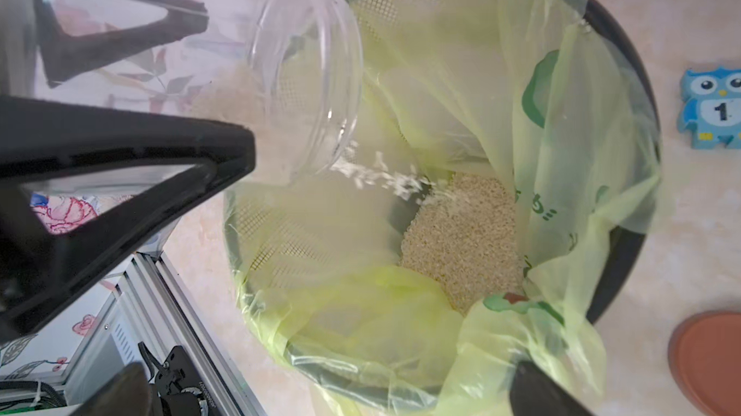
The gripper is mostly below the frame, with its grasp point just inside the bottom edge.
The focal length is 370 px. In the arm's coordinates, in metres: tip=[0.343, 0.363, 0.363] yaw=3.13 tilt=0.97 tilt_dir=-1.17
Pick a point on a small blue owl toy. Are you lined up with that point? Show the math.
Small blue owl toy: at (724, 115)
Where the gripper would land if lowered vertically: (428, 371)
Offset right in the picture ≈ 0.212 m
Offset up in the picture ≈ 0.185 m
Picture right, in the arm's axes = (cos(yaw), sin(yaw)) = (cos(3.13), sin(3.13)) = (-1.000, 0.012)
Picture up, in the arm's axes = (-sin(yaw), cos(yaw)) = (-0.012, -1.000)
Move = offset right × picture right + offset up × picture up = 0.212 × (-1.000, 0.012) + 0.185 × (-0.012, -1.000) = (-0.214, -0.182) m
Goal = tip + move = (0.343, 0.363) + (-0.214, -0.182) = (0.129, 0.181) m
Distance to move = √((-0.214)² + (-0.182)²) = 0.281 m
Lined up (within 0.02 m)? 0.281 ≥ 0.02, so no
